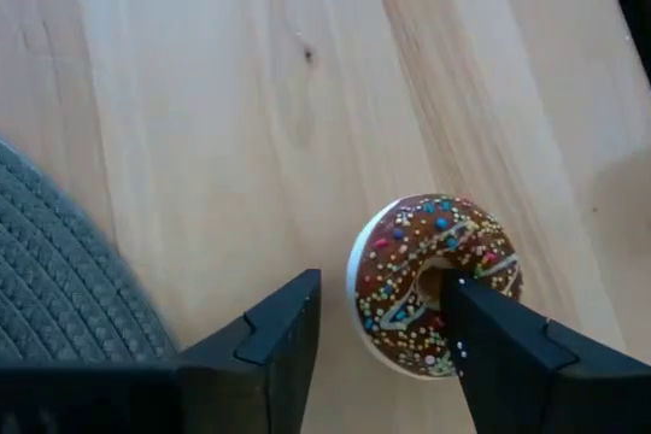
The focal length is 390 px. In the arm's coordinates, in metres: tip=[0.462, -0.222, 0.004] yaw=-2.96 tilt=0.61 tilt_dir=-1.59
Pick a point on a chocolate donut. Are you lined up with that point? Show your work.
Chocolate donut: pixel (432, 233)
Spot straight below the gripper: (381, 288)
Gap right in the picture ~ 0.010 m
Gap up in the picture ~ 0.012 m
Picture right, in the arm's axes = (cos(yaw), sin(yaw)) = (cos(-2.96), sin(-2.96)) = (-0.984, -0.181)
Picture up, in the arm's axes = (-sin(yaw), cos(yaw)) = (0.181, -0.984)
Move = gap right * picture right + gap up * picture up = 0.010 * (-0.984, -0.181) + 0.012 * (0.181, -0.984) = (-0.008, -0.014) m
New position = tip + move = (0.462, -0.222) + (-0.008, -0.014) = (0.454, -0.236) m
Distance to move = sqrt((-0.008)**2 + (-0.014)**2) = 0.016 m
Lined up (within 0.02 m)? 0.016 < 0.02, so yes
